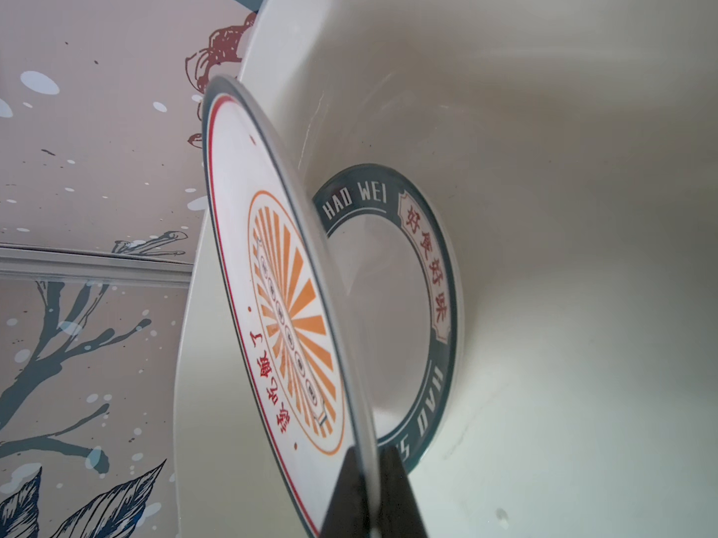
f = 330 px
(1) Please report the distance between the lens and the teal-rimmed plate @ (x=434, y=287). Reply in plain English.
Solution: Roughly 165 millimeters from the viewpoint.
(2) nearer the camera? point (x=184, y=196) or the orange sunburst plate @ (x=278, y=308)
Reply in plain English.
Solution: The nearer one is the orange sunburst plate @ (x=278, y=308).
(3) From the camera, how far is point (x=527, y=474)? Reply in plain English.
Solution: It's 129 millimeters away.
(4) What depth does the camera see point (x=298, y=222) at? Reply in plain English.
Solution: About 80 millimeters.
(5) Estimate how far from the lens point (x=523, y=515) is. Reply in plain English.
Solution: The camera is 129 millimeters from point (x=523, y=515).
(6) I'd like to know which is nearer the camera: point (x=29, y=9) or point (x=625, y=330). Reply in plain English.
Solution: That's point (x=625, y=330).
